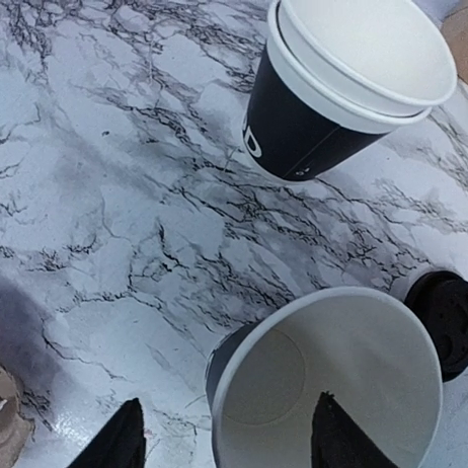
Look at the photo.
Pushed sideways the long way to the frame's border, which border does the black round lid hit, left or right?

Left

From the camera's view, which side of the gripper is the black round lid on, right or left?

Right

